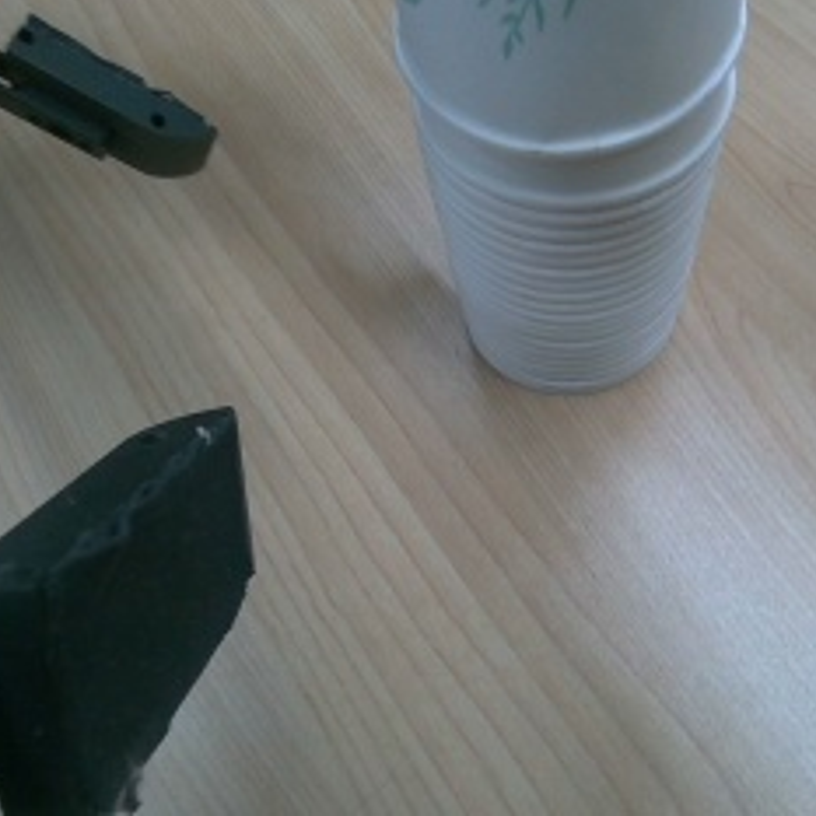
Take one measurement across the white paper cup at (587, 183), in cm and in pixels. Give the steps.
True size: about 6.4 cm
Edge pixels: (432, 183), (712, 183)
Size in pixels = 712 - 432 = 280 px
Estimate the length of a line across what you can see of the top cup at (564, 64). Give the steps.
True size: about 6.5 cm
Edge pixels: (400, 64), (733, 64)
Size in pixels = 733 - 400 = 333 px
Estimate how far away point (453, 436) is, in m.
0.242
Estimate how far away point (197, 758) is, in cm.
20.8
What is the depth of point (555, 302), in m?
0.192
